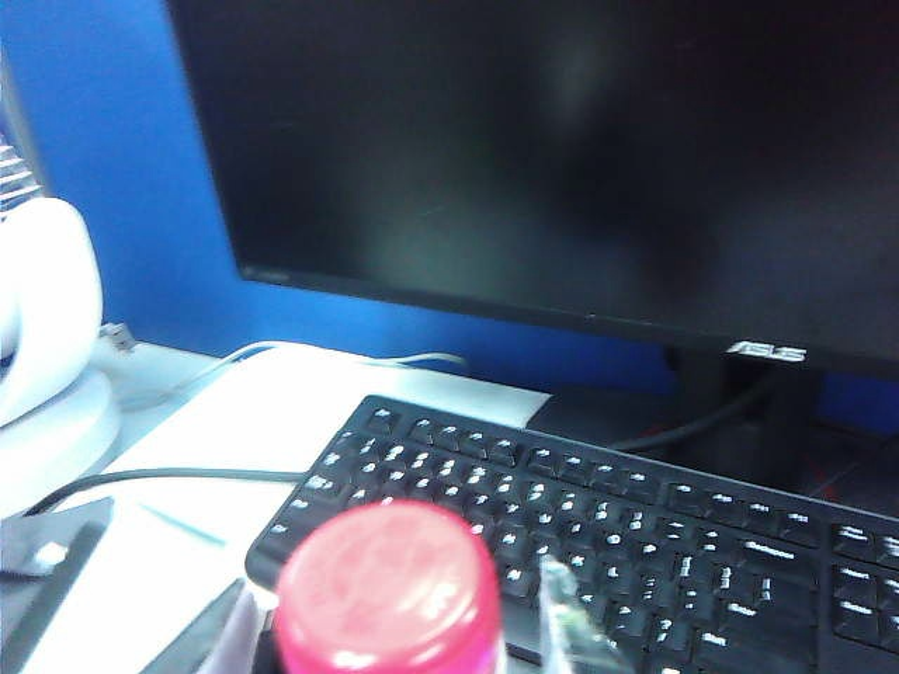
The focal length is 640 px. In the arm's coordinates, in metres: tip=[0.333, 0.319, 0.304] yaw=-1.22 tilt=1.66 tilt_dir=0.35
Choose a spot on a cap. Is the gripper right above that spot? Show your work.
Cap: at (389, 589)
Going straight down, the gripper lands at: (397, 583)
Error right in the image ≈ -0.001 m
Error up in the image ≈ -0.005 m
Image right, in the arm's axes = (cos(yaw), sin(yaw)) = (cos(-1.22), sin(-1.22)) = (0.344, -0.939)
Image up, in the arm's axes = (-sin(yaw), cos(yaw)) = (0.939, 0.344)
Move = error right × image right + error up × image up = -0.001 × (0.344, -0.939) + (-0.005) × (0.939, 0.344) = (-0.005, -0.001) m
Target = tip + move = (0.333, 0.319) + (-0.005, -0.001) = (0.328, 0.318) m
Length of the move = √((-0.005)² + (-0.001)²) = 0.005 m
Lined up (within 0.02 m)? 0.005 < 0.02, so yes
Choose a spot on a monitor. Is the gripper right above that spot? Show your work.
Monitor: at (561, 167)
Going straight down, the gripper lands at: (397, 583)
Error right in the image ≈ 0.052 m
Error up in the image ≈ 0.226 m
Image right, in the arm's axes = (cos(yaw), sin(yaw)) = (cos(-1.22), sin(-1.22)) = (0.344, -0.939)
Image up, in the arm's axes = (-sin(yaw), cos(yaw)) = (0.939, 0.344)
Move = error right × image right + error up × image up = 0.052 × (0.344, -0.939) + 0.226 × (0.939, 0.344) = (0.230, 0.029) m
Target = tip + move = (0.333, 0.319) + (0.230, 0.029) = (0.563, 0.348) m
Length of the move = √(0.230² + 0.029²) = 0.232 m
Lined up (within 0.02 m)? 0.232 ≥ 0.02, so no
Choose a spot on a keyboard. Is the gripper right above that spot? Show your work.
Keyboard: at (673, 534)
Going straight down, the gripper lands at: (397, 583)
Error right in the image ≈ 0.108 m
Error up in the image ≈ 0.194 m
Image right, in the arm's axes = (cos(yaw), sin(yaw)) = (cos(-1.22), sin(-1.22)) = (0.344, -0.939)
Image up, in the arm's axes = (-sin(yaw), cos(yaw)) = (0.939, 0.344)
Move = error right × image right + error up × image up = 0.108 × (0.344, -0.939) + 0.194 × (0.939, 0.344) = (0.219, -0.035) m
Target = tip + move = (0.333, 0.319) + (0.219, -0.035) = (0.552, 0.284) m
Length of the move = √(0.219² + (-0.035)²) = 0.222 m
Lined up (within 0.02 m)? 0.222 ≥ 0.02, so no
